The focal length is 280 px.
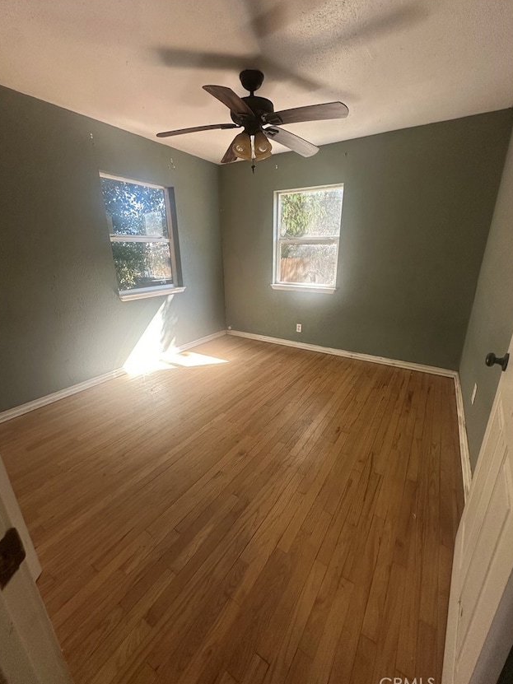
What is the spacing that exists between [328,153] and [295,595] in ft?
12.6

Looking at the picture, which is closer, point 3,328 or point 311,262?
point 3,328

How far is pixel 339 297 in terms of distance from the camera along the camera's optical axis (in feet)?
11.7

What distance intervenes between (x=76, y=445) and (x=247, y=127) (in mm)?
2558

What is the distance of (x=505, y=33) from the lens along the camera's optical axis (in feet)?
5.07

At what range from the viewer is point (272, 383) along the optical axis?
117 inches

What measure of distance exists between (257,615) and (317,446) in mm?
1073

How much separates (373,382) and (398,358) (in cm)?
62

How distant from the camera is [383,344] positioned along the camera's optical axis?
11.2 feet

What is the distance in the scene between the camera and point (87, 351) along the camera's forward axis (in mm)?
2915

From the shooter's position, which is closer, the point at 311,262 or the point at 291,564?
the point at 291,564

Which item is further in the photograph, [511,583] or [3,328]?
[3,328]

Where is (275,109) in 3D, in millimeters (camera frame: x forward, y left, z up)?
(2440, -164, 2016)

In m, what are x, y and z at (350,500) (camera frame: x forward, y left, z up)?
(1.59, -0.53, -0.90)

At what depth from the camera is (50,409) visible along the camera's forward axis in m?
2.56

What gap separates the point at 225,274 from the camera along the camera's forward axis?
444 centimetres

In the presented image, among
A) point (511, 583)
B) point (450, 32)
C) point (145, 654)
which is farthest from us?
point (450, 32)

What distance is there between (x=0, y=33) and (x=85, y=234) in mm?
1335

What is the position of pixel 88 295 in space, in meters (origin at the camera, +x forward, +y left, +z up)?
(2.82, 1.68, 0.47)

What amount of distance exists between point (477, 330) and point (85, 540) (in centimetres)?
301

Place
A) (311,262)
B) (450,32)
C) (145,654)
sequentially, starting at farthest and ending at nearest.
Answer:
(311,262) > (450,32) > (145,654)

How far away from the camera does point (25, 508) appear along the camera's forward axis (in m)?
1.55

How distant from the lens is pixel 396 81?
6.61 ft
